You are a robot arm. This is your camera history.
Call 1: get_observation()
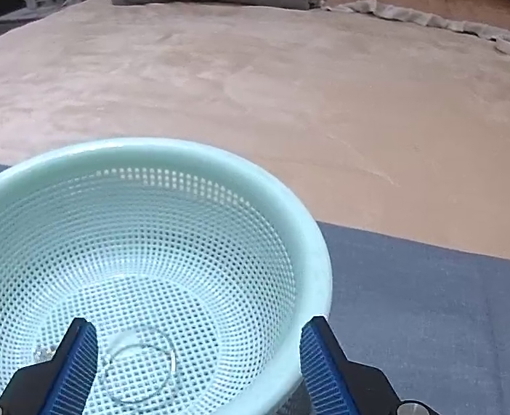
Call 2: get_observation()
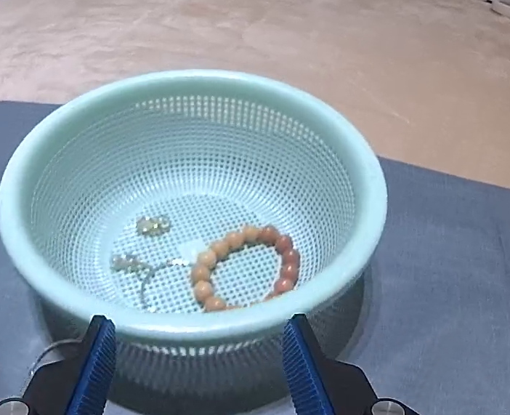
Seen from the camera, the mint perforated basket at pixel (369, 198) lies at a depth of 8.9 inches.
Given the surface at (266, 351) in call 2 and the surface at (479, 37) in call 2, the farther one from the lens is the surface at (479, 37) in call 2.
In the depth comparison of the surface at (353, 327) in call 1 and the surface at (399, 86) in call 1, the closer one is the surface at (353, 327) in call 1.
